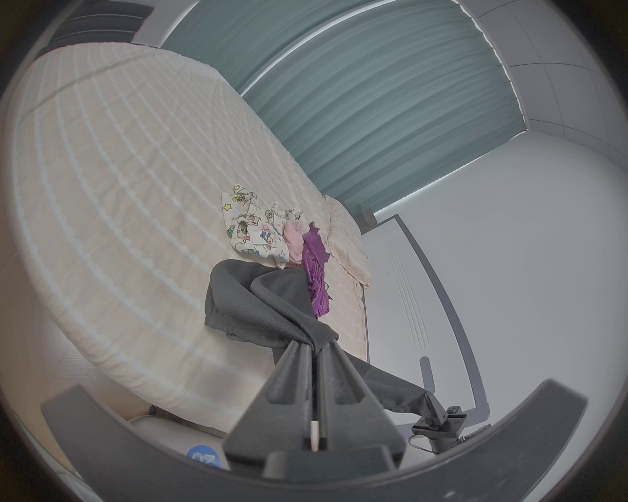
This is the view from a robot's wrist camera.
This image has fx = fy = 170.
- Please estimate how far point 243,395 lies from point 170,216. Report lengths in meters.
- Roughly 0.406 m
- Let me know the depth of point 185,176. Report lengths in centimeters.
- Roughly 36.7 cm
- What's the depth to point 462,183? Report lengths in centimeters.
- Roughly 110.9 cm
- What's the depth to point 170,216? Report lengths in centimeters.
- Roughly 30.2 cm
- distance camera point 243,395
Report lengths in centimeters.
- Roughly 25.8 cm
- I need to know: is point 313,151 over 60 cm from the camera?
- Yes
